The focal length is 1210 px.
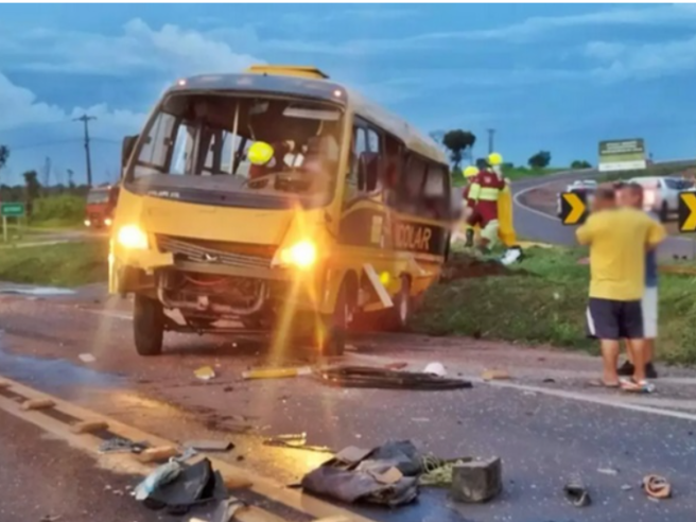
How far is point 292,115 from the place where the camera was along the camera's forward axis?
11.7 meters

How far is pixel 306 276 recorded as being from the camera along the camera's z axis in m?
11.0

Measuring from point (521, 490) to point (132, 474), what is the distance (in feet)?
6.86

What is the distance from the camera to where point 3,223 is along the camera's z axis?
45.4 m

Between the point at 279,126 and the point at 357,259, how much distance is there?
165 centimetres

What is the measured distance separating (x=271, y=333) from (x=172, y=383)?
2922 mm

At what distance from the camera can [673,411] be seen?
862 cm

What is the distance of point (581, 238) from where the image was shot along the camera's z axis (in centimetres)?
984

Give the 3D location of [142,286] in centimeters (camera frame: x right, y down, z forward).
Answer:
(-193, 24, 1136)

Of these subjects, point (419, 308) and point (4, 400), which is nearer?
point (4, 400)

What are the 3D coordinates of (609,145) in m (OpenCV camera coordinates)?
(3.12, -1.37, 14.35)

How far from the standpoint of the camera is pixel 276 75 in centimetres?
1203

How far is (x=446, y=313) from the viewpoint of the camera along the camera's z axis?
15.5 metres

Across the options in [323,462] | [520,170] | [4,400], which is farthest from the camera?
[520,170]

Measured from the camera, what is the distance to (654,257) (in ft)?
33.2

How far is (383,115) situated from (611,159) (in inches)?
107

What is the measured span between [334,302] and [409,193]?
142 inches

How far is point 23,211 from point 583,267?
88.2 ft

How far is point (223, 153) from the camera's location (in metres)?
11.6

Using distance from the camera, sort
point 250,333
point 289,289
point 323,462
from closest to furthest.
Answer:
point 323,462, point 289,289, point 250,333

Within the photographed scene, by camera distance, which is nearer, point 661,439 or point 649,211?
point 661,439

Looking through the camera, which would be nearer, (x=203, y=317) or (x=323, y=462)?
(x=323, y=462)

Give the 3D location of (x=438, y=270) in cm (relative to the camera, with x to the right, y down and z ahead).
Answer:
(129, 13, 1713)
